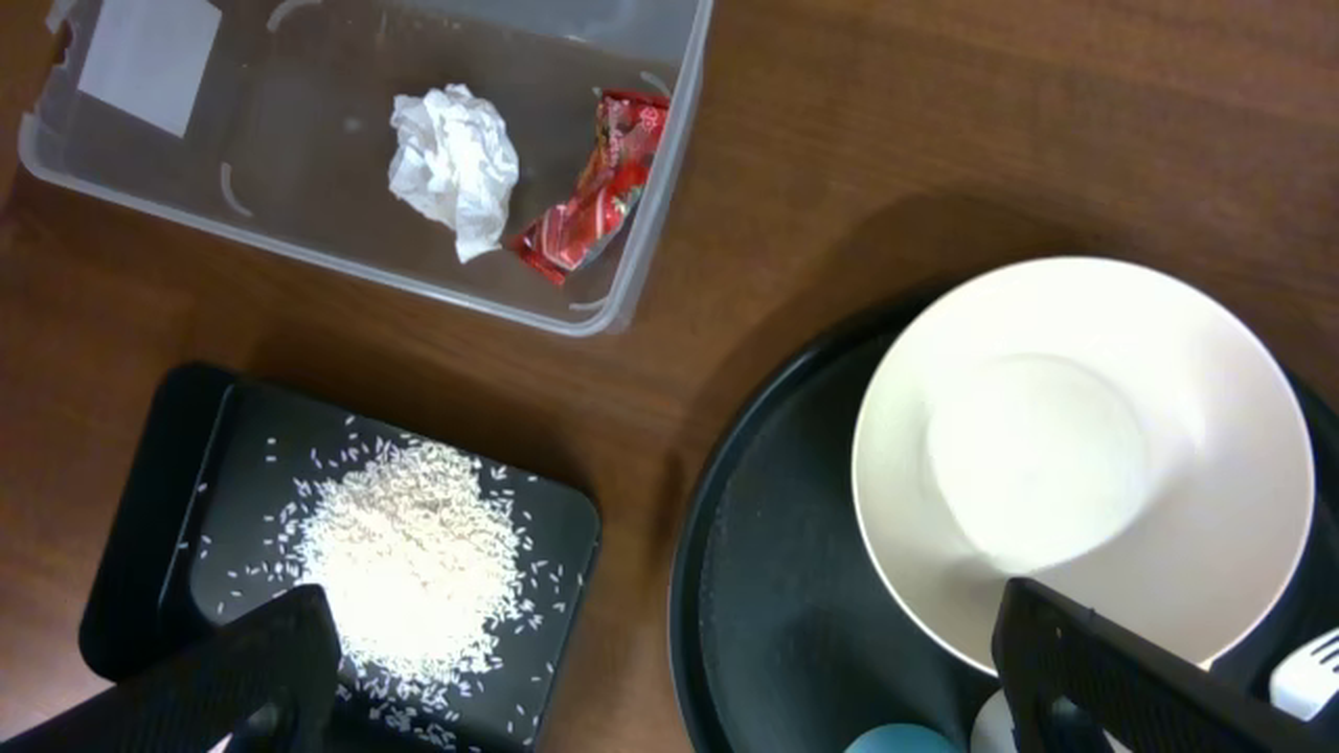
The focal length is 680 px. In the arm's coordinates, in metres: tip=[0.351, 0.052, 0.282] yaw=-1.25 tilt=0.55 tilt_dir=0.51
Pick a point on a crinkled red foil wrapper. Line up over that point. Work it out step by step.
Crinkled red foil wrapper: pixel (565, 239)
Going straight down, the gripper lands at: (728, 480)
Error right in the picture ~ -0.087 m
Error up in the picture ~ 0.130 m
Picture right, in the arm's axes = (cos(yaw), sin(yaw)) = (cos(-1.25), sin(-1.25)) = (0.315, -0.949)
Picture up, in the arm's axes = (-sin(yaw), cos(yaw)) = (0.949, 0.315)
Move = error right * picture right + error up * picture up = -0.087 * (0.315, -0.949) + 0.130 * (0.949, 0.315) = (0.096, 0.124) m
Goal = tip + move = (0.351, 0.052) + (0.096, 0.124) = (0.447, 0.176) m
Length of the move = sqrt(0.096**2 + 0.124**2) = 0.157 m
Lined up to begin with (within 0.02 m)? 0.157 >= 0.02, so no
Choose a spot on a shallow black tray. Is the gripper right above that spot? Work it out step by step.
Shallow black tray: pixel (810, 666)
Going straight down, the gripper lands at: (728, 480)
Error right in the picture ~ 0.045 m
Error up in the picture ~ -0.100 m
Picture right, in the arm's axes = (cos(yaw), sin(yaw)) = (cos(-1.25), sin(-1.25)) = (0.315, -0.949)
Picture up, in the arm's axes = (-sin(yaw), cos(yaw)) = (0.949, 0.315)
Move = error right * picture right + error up * picture up = 0.045 * (0.315, -0.949) + (-0.100) * (0.949, 0.315) = (-0.081, -0.074) m
Goal = tip + move = (0.351, 0.052) + (-0.081, -0.074) = (0.270, -0.022) m
Length of the move = sqrt((-0.081)**2 + (-0.074)**2) = 0.110 m
Lined up (within 0.02 m)? 0.110 >= 0.02, so no
